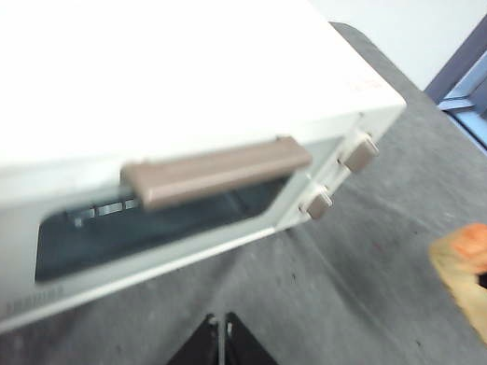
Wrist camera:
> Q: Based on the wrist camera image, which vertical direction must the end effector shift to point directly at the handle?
Up in the wrist-cam view.
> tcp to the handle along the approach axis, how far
It's 0.13 metres.
